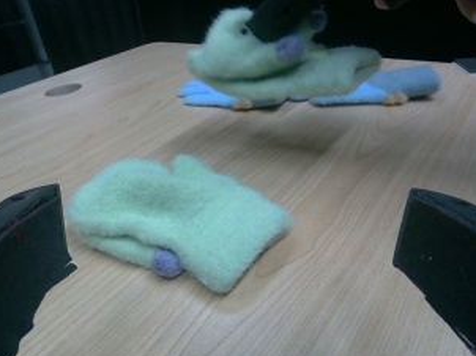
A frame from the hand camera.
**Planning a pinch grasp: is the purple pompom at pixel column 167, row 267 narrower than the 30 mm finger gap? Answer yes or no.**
Yes.

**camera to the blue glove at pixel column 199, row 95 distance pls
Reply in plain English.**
Approximately 364 mm.

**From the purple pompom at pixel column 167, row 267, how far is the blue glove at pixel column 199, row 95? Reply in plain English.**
roughly 243 mm

